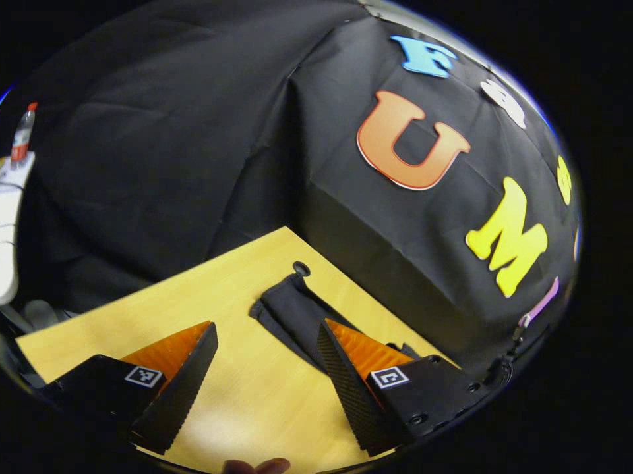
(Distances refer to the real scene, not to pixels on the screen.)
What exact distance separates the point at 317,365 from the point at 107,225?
803mm

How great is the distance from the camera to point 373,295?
671 mm

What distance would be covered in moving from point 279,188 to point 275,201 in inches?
2.12

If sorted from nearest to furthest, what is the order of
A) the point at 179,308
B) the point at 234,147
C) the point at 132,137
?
the point at 179,308
the point at 132,137
the point at 234,147

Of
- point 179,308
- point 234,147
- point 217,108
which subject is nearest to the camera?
point 179,308

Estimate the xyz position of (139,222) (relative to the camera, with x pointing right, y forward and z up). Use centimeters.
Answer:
(-60.3, 53.9, 6.3)

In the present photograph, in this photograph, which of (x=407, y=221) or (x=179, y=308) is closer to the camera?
(x=179, y=308)

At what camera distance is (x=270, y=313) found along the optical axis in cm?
37.5

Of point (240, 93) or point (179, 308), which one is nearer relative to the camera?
point (179, 308)

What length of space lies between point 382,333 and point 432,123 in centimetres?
69.4

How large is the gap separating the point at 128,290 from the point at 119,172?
563 millimetres

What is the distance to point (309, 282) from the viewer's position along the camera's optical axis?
1.796 feet

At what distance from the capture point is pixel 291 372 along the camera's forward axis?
0.29 m

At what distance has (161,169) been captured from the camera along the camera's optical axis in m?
0.48

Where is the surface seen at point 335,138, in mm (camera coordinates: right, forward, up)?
(67, 536, 312)

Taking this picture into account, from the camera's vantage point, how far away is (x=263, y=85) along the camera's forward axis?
1.554 ft

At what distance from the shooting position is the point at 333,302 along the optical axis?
1.762 feet

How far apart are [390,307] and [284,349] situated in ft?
1.48

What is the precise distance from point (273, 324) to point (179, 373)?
316 mm

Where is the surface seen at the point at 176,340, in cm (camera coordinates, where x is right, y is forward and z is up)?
(-7.9, 9.0, -7.1)

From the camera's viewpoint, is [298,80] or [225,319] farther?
[298,80]

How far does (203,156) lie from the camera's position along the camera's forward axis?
1.764ft

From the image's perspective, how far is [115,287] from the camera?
540 millimetres
